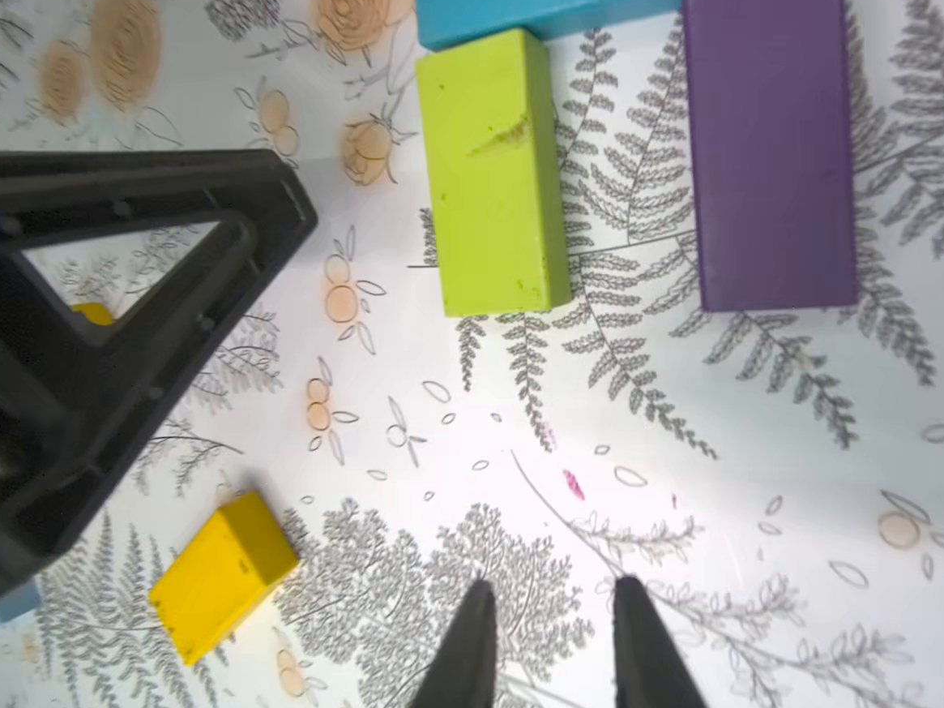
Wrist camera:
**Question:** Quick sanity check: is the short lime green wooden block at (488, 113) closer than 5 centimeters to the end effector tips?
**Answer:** No

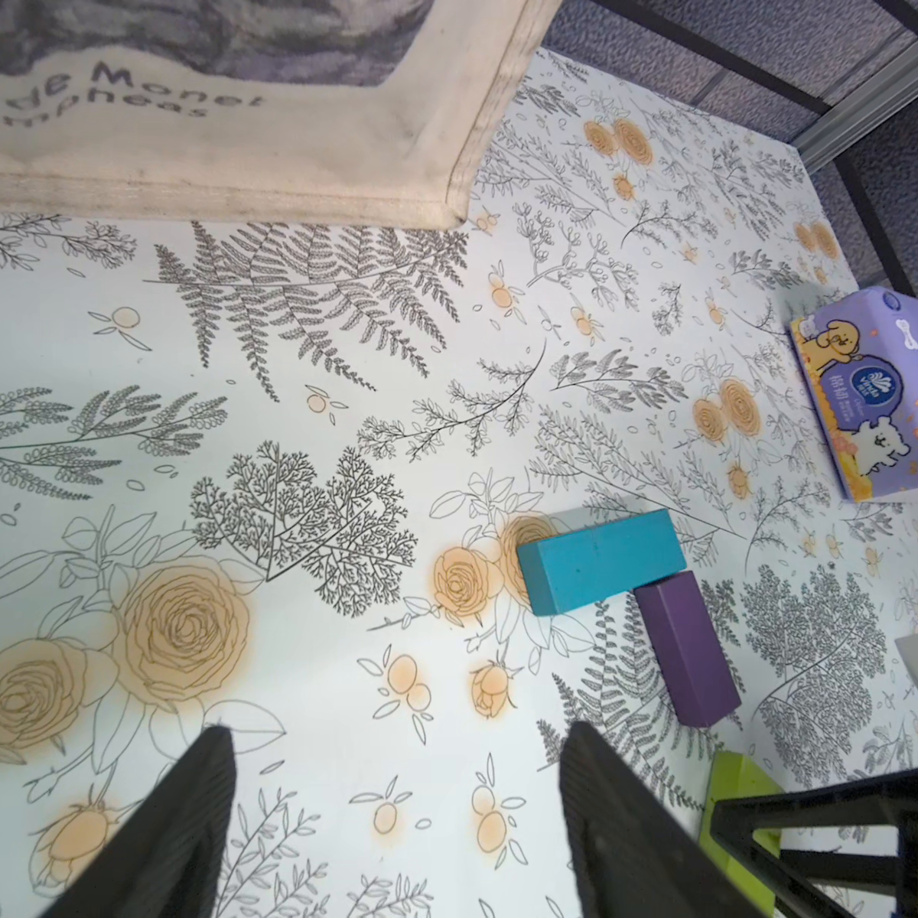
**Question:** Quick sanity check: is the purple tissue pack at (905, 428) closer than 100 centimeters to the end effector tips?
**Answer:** Yes

